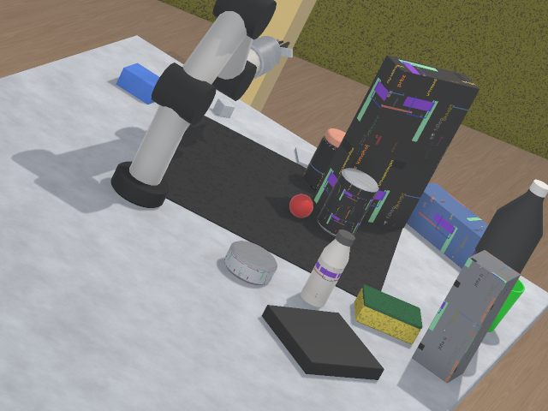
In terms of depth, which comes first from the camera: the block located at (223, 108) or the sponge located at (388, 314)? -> The sponge
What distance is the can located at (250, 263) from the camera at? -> 3.11 m
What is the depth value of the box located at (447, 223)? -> 3.59 m
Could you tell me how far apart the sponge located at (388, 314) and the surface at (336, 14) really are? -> 3.67 m
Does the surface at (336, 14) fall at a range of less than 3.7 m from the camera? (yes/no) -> No
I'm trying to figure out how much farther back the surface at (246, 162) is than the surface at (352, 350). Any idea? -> 0.53 m
